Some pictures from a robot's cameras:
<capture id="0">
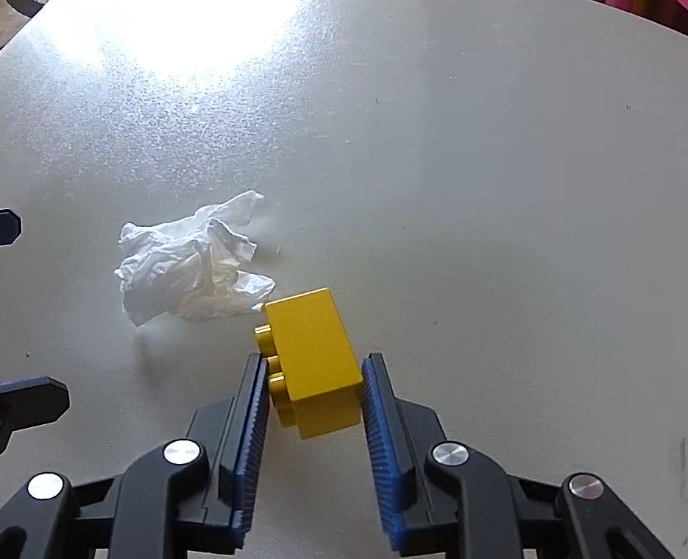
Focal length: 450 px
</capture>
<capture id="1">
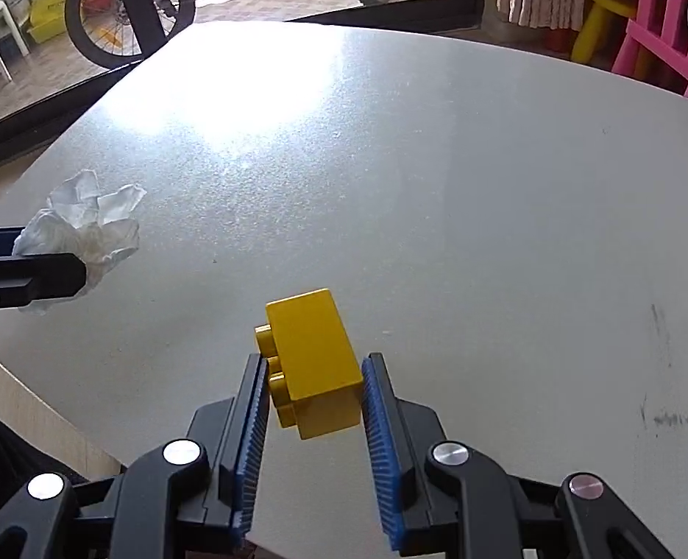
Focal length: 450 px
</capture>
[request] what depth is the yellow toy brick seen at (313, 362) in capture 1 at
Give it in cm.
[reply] Approximately 11.4 centimeters
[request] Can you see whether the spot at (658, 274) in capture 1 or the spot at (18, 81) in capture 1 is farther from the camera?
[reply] The spot at (18, 81) in capture 1
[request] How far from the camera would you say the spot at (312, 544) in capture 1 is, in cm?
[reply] Approximately 20.4 centimeters
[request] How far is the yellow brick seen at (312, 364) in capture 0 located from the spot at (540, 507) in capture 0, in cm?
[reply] Approximately 6.5 centimeters
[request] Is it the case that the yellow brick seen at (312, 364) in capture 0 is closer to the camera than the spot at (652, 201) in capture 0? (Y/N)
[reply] Y
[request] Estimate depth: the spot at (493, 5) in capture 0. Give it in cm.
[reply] Approximately 27.4 centimeters
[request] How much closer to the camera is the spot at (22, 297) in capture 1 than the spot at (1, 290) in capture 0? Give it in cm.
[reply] 7.6 centimeters
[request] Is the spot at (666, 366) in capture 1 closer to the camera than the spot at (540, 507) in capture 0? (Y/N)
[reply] N
